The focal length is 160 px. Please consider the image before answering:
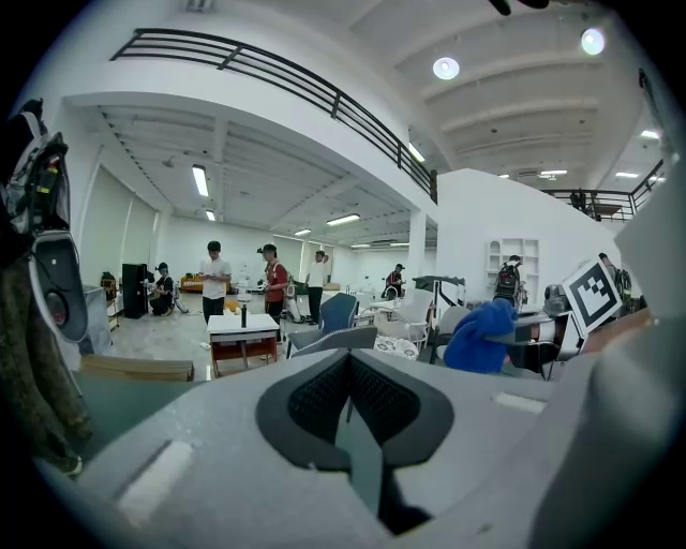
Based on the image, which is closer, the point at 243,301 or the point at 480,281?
the point at 480,281

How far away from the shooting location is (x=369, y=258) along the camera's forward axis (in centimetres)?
640.0

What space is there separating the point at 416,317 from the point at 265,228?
5.499 meters

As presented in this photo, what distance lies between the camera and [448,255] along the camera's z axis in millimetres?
3185

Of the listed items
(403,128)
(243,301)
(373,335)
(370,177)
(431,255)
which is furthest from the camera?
(431,255)

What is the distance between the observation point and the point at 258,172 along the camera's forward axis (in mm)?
2280

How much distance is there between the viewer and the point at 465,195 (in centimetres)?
290.7

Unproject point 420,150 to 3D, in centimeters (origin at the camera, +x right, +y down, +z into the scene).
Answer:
(226.6, -358.5, 386.2)

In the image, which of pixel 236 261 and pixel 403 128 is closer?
pixel 403 128

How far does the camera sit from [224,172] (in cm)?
222.5

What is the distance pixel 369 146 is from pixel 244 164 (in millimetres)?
1941

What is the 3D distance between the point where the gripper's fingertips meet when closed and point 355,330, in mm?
549

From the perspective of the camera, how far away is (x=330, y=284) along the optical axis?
6.260 metres

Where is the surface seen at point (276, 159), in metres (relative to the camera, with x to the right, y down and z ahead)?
(-1.009, -1.672, 2.015)

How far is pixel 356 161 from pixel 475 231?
279.8cm

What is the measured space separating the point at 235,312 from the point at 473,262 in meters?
4.831

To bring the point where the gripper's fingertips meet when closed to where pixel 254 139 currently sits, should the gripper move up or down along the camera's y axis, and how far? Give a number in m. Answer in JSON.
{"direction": "up", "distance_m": 1.737}

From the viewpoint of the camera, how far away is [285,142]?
5.469ft

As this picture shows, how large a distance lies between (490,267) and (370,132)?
316.9cm

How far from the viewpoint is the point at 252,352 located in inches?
55.78

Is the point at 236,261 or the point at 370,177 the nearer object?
the point at 370,177

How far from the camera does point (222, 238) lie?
179.49 inches

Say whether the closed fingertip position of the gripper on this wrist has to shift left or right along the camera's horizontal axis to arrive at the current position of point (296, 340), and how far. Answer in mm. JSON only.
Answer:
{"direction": "left", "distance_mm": 407}

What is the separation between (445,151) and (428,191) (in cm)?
208.4

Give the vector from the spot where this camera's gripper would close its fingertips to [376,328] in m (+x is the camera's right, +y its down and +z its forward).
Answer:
(0.140, 0.205, 0.592)

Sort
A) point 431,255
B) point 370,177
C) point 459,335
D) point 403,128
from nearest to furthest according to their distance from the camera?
point 459,335, point 370,177, point 403,128, point 431,255

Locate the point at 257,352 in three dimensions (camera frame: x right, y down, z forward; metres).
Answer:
(-0.885, 0.830, 1.447)
